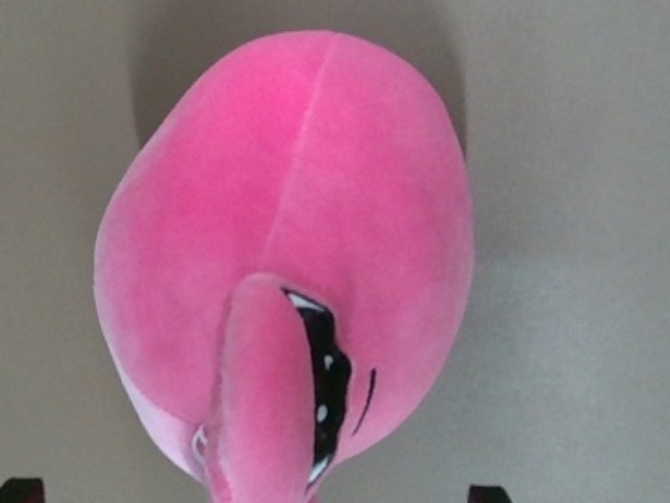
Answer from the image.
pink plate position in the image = Not in frame.
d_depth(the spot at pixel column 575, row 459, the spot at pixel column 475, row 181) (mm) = 52
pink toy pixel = column 297, row 268
